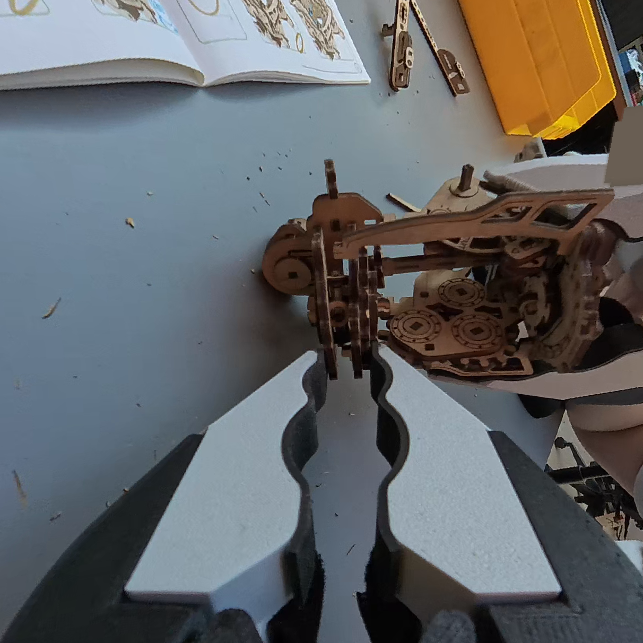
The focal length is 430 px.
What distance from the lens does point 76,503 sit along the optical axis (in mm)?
109

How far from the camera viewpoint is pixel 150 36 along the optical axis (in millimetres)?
164

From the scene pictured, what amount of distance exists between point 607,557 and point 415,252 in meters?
0.235

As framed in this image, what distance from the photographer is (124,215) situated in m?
0.150

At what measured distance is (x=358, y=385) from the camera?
203 millimetres

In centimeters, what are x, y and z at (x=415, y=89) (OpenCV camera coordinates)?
(7.7, -17.4, 36.3)

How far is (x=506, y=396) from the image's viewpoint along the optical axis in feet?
1.070

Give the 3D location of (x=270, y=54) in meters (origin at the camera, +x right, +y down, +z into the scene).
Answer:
(-0.021, -0.116, 0.219)

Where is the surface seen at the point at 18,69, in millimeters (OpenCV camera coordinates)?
(-78, -63, 131)

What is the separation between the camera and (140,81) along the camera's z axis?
0.168 m

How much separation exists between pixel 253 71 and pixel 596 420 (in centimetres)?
38.5

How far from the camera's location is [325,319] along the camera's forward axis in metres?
0.134

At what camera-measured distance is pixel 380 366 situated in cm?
11.9

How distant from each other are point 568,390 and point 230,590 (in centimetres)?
17.2

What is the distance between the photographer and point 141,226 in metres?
0.153
